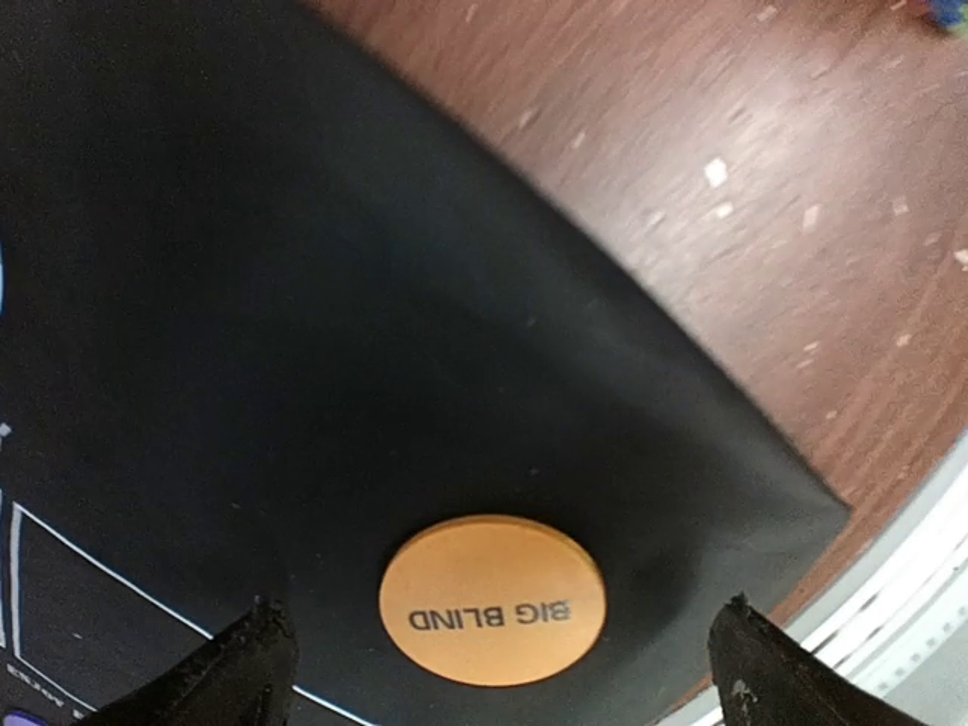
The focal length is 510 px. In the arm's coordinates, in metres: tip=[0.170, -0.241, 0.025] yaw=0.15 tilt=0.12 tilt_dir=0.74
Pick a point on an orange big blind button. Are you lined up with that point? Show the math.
Orange big blind button: at (492, 601)
Where the gripper would land: (500, 620)
Offset right in the image ~ -0.002 m
Offset up in the image ~ 0.005 m
Image right, in the arm's axes = (cos(yaw), sin(yaw)) = (cos(0.15), sin(0.15)) = (0.989, 0.149)
Image up, in the arm's axes = (-sin(yaw), cos(yaw)) = (-0.149, 0.989)
Move = offset right * image right + offset up * image up = -0.002 * (0.989, 0.149) + 0.005 * (-0.149, 0.989) = (-0.003, 0.005) m
New position = tip + move = (0.170, -0.241) + (-0.003, 0.005) = (0.167, -0.236) m
Length of the move = sqrt((-0.003)**2 + 0.005**2) = 0.006 m
Lined up (within 0.02 m)? 0.006 < 0.02, so yes
